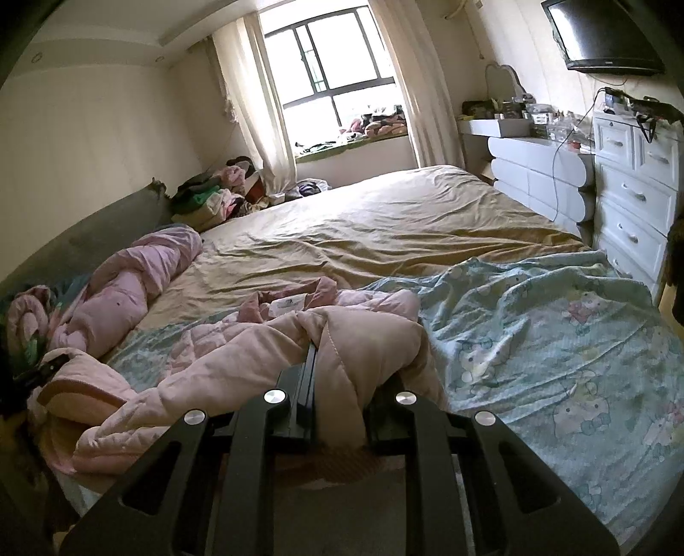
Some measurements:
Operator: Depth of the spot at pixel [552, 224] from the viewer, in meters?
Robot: around 0.545 meters
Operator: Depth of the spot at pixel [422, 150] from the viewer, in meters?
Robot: around 2.320 meters
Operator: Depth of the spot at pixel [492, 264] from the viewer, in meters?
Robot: around 0.498 meters
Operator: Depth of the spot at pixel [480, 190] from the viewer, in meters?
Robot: around 0.895 meters
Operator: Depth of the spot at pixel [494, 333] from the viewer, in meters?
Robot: around 0.366 meters
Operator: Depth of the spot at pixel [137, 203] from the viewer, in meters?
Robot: around 1.609 meters
